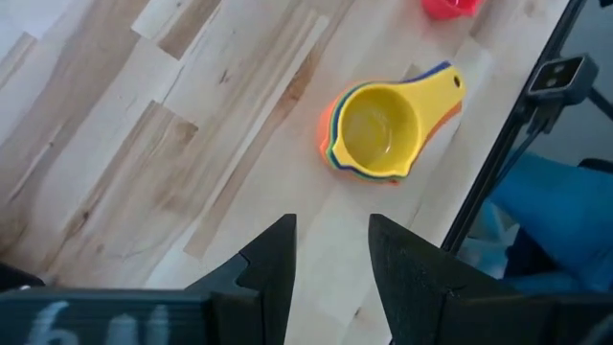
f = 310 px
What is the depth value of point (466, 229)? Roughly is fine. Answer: 34 centimeters.
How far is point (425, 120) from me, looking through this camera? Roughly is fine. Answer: 25 centimeters.
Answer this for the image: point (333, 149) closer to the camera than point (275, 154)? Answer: Yes.
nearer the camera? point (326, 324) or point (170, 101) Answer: Point (170, 101).
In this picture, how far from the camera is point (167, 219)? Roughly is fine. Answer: 26 centimeters.
